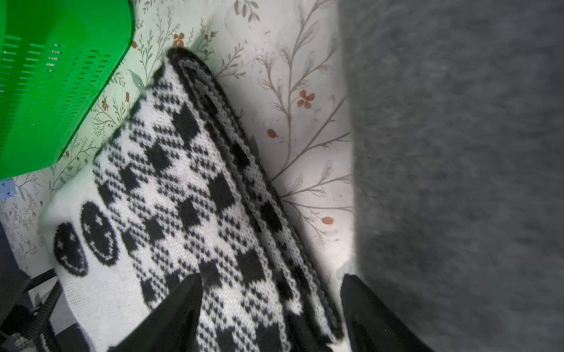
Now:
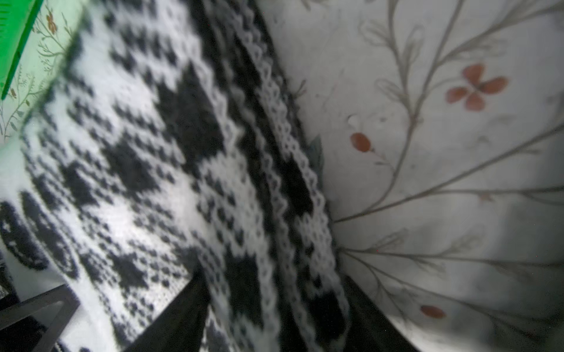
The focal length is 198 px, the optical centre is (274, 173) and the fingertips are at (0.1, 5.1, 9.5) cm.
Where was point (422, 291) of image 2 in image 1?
[319, 209]
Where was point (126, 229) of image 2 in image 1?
[153, 197]
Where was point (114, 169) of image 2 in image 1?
[150, 160]
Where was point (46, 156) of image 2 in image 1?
[111, 167]
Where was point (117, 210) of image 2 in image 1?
[150, 186]
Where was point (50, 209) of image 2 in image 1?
[107, 204]
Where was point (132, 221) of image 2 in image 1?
[157, 190]
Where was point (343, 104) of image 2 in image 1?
[260, 117]
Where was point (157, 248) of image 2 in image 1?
[168, 206]
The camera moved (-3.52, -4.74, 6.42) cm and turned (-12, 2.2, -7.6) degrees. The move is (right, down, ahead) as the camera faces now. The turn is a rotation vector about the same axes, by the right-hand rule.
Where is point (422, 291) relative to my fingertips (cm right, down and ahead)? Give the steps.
Same point in image 1: (319, 209)
Lens distortion: small
Without the rotation = (319, 209) rotated by (12, -2.2, 7.6) degrees = (308, 172)
Shift in y = 172 - 291 = -119 px
Pixels from centre = 172 - 173 = -1 px
Depth = (focal length × move down - pixels from centre × move ahead) / shift = (198 × (-4.74) - (-1) × 6.42) / (-119) = (-938.52 - (-6.42)) / (-119) = -932.1 / (-119) = 7.8 cm
Right of the camera ≈ 5.9 cm
Down from the camera ≈ 4.4 cm
From the fingertips = (right, down, depth) - fingertips = (5.9, 4.4, 7.8) - (0.1, 5.1, 9.5) = (5.8, -0.7, -1.7) cm
Between the fingers? no
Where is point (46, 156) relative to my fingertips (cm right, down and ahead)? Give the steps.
Same point in image 1: (111, 167)
Lens distortion: small
Without the rotation = (111, 167) rotated by (12, -2.2, 7.6) degrees = (96, 100)
Shift in y = 100 - 156 = -56 px
Pixels from centre = 100 - 173 = -73 px
Depth = (focal length × move down - pixels from centre × move ahead) / shift = (198 × (-4.74) - (-73) × 6.42) / (-56) = (-938.52 - (-468.66)) / (-56) = -469.86 / (-56) = 8.4 cm
Right of the camera = (x - centre x) × depth / focal length = (46 - 274) × 8.4 / 198 = -9.7 cm
Down from the camera = (y - centre y) × depth / focal length = (156 - 173) × 8.4 / 198 = -0.7 cm
From the fingertips = (right, down, depth) - fingertips = (-9.7, -0.7, 8.4) - (0.1, 5.1, 9.5) = (-9.8, -5.8, -1.1) cm
Between the fingers? no
